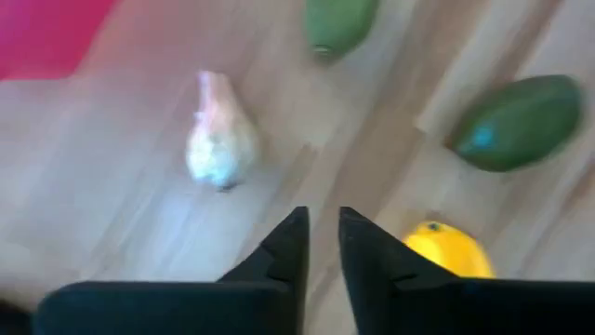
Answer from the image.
Input: Consider two statements: the white garlic bulb is to the right of the green fruit at (522,121), and the white garlic bulb is to the left of the green fruit at (522,121). Which statement fails, the first claim or the second claim?
(A) the first claim
(B) the second claim
Output: A
Input: Which word wrongly describes where the green fruit at (522,121) is relative to the white garlic bulb, right or left?
(A) right
(B) left
Output: B
